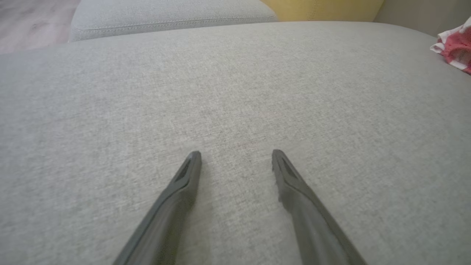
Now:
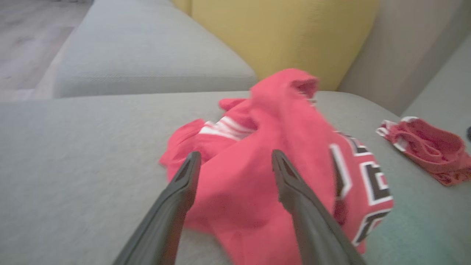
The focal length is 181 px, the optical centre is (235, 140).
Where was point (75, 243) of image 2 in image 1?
[96, 137]
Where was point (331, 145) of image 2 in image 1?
moved
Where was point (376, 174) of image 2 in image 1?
moved
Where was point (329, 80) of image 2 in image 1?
[363, 12]
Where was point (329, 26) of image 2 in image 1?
out of view
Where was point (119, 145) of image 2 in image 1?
[137, 60]
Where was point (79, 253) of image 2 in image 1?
[102, 145]
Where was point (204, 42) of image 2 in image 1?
out of view
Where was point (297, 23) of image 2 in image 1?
out of view
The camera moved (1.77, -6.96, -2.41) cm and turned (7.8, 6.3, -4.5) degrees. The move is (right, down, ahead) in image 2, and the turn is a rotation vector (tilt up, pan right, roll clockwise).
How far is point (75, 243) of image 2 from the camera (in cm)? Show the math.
In image 1: (96, 137)
Lens distortion: too large to triangulate
Depth ≈ 12.4 cm
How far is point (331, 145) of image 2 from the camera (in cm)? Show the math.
In image 1: it moved, so can't triangulate
Depth ≈ 11.3 cm
